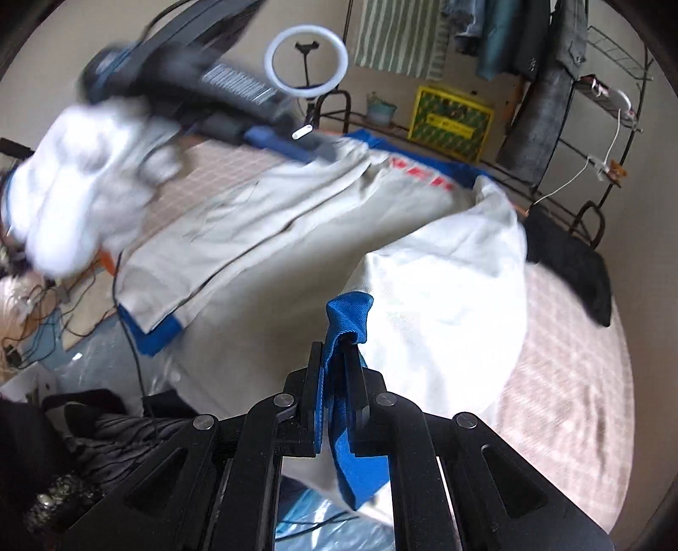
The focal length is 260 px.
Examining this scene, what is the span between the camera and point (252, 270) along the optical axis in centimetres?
24.6

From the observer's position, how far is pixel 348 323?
0.112m

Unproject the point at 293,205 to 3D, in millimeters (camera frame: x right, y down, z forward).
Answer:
(-57, -101, 338)

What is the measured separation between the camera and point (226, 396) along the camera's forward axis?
0.169 m

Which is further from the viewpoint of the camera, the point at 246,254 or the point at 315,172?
the point at 315,172

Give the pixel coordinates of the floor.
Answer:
(54, 357)

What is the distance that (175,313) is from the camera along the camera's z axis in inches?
7.76

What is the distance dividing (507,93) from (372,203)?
3.406ft

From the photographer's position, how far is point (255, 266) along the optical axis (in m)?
0.250

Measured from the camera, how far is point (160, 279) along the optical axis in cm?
22.0

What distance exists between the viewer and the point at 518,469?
0.041 metres

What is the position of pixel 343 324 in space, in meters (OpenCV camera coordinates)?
(0.004, 0.019, 0.111)

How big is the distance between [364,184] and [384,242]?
13.4 cm

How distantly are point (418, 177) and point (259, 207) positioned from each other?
0.294 metres

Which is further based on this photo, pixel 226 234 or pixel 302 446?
pixel 226 234

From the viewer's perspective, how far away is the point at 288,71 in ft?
4.565

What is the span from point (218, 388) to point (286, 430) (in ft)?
0.448

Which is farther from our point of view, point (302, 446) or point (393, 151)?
point (393, 151)
